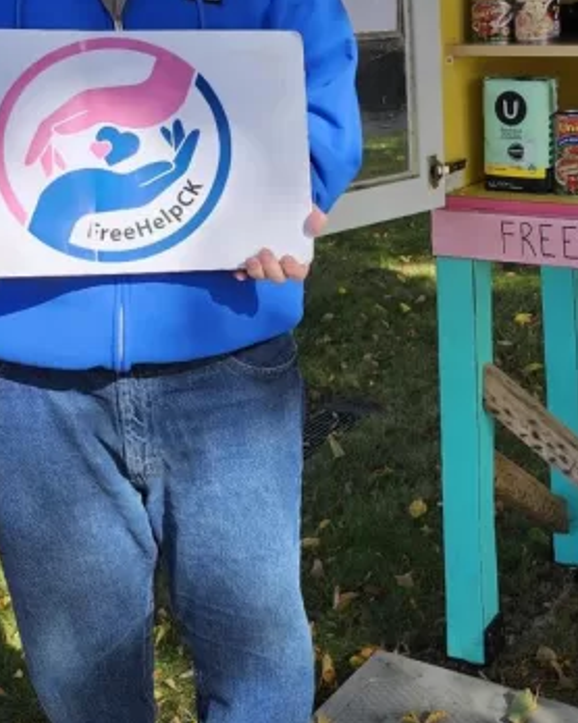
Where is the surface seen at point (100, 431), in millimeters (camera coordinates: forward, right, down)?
(1929, -280, 101)

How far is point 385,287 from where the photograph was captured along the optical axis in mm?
6411

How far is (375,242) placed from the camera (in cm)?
743

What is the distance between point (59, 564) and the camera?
1.99 metres

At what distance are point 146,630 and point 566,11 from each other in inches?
73.9

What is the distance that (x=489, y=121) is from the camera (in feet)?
9.48

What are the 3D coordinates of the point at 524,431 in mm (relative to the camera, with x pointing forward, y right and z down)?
(2930, 564, 167)

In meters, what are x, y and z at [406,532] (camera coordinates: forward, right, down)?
(3.89, 0.37, 0.53)

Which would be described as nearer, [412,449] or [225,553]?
[225,553]

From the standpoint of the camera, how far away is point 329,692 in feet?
10.5

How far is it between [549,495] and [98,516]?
178cm

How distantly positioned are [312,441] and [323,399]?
1.32ft

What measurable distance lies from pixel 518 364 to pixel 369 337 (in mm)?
790

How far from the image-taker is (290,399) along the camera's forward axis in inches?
80.6

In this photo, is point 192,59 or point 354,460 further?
point 354,460

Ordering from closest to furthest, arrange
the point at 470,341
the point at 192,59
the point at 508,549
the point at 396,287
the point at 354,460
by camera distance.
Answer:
the point at 192,59 → the point at 470,341 → the point at 508,549 → the point at 354,460 → the point at 396,287

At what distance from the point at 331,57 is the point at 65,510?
31.8 inches

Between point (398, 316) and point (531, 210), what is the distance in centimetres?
321

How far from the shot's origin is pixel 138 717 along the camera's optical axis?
214 centimetres

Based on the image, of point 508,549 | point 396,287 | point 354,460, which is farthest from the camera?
point 396,287

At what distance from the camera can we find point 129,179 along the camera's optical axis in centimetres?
183

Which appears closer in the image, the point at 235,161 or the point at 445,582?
the point at 235,161

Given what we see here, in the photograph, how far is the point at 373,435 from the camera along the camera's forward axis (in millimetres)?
4590
